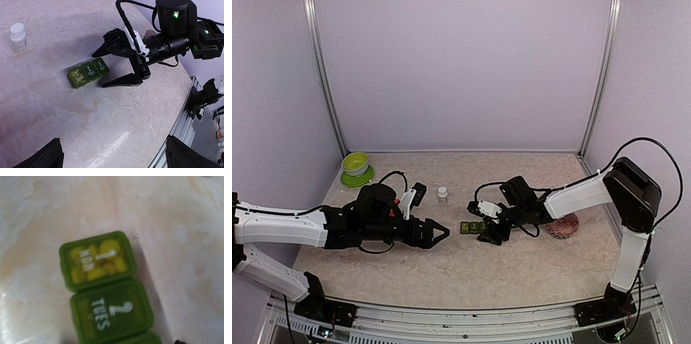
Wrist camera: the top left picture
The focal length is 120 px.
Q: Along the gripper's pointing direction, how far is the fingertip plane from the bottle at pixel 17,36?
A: 13.2 cm
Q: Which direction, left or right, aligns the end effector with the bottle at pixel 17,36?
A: left
